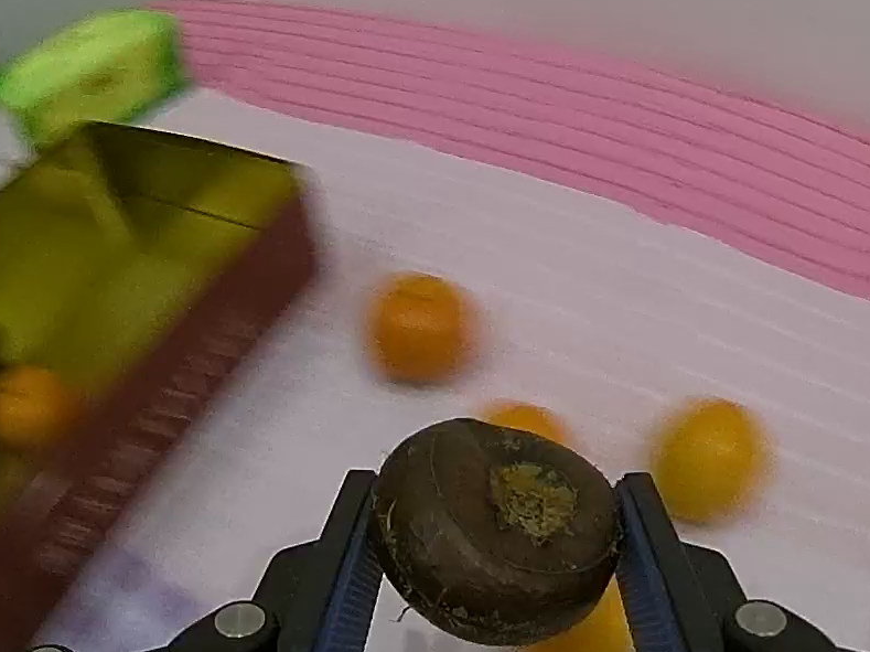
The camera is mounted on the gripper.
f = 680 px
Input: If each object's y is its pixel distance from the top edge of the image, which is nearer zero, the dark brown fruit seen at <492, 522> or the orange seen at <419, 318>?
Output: The orange.
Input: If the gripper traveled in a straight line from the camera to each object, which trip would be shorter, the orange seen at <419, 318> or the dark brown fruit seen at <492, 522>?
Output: The dark brown fruit.
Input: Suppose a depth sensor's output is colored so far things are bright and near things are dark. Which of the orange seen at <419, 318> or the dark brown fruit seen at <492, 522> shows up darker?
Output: The dark brown fruit.
